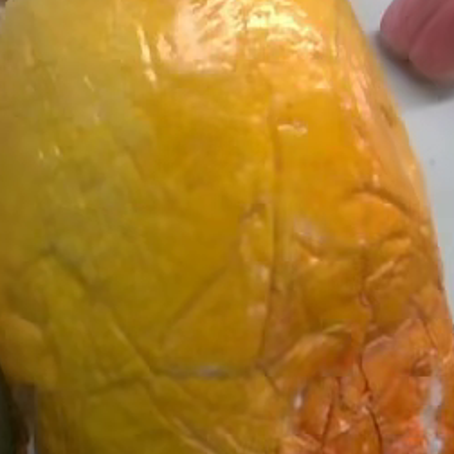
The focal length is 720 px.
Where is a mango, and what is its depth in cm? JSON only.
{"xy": [208, 258], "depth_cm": 6.6}
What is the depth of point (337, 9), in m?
0.076
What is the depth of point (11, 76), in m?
0.077
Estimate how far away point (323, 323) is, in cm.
6.7
